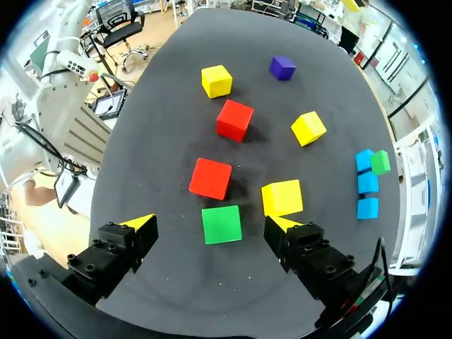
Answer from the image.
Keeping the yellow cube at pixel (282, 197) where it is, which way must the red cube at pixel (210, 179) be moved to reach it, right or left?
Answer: right
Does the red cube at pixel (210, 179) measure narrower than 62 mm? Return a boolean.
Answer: true
